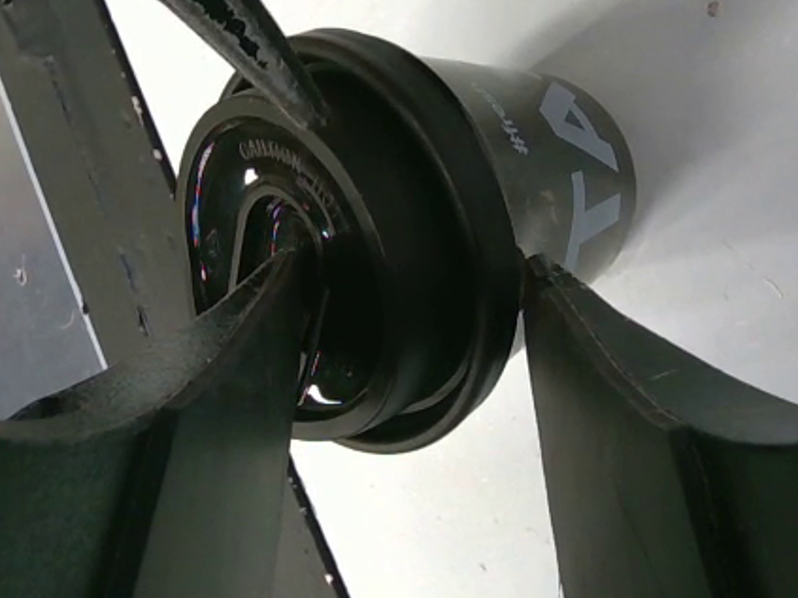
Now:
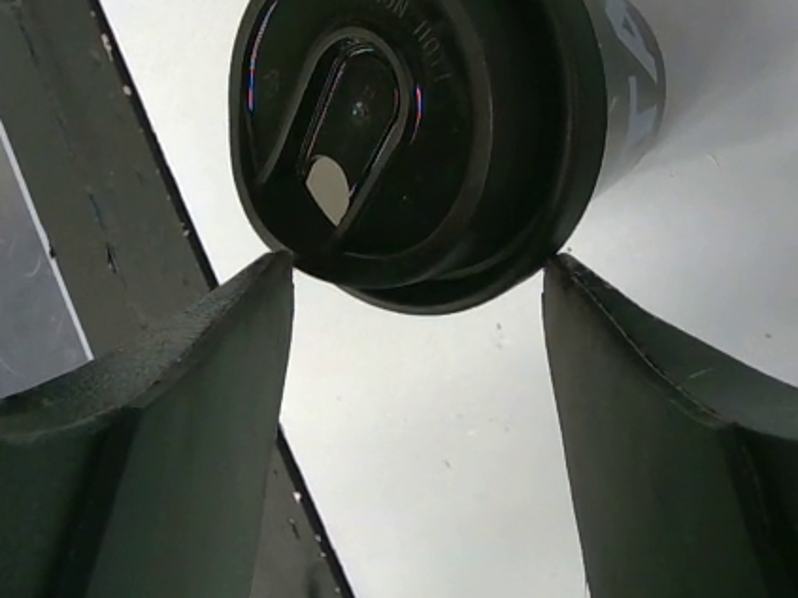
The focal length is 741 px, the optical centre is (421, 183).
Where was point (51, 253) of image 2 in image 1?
[85, 309]
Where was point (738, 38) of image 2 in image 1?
out of view
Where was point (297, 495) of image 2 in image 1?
[328, 577]
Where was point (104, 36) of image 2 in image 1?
[134, 99]
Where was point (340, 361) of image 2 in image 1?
hidden
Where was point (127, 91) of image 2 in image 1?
[157, 155]
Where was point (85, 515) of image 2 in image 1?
on the gripper
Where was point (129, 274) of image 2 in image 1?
[160, 338]
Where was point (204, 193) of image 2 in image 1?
hidden
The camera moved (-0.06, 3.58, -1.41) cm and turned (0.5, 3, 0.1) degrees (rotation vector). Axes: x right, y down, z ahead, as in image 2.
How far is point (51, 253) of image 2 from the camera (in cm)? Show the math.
Same point in image 1: (85, 309)
Lens distortion: small
Corrected for the turn = (85, 309) rotated by (-0.5, -3, -0.1) degrees = (37, 320)
Parallax in y = 320 - 253 = 67 px
Pixels from centre = 320 - 183 = 137 px
Depth = (focal length × move down - pixels from centre × move ahead) / parallax = (741 × 3.58 - 137 × (-1.41)) / 67 = (2652.78 - (-193.17)) / 67 = 2845.95 / 67 = 42.5 cm
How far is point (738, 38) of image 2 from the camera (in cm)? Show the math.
Same point in image 1: out of view, so can't triangulate
Estimated depth ≈ 20.0 cm
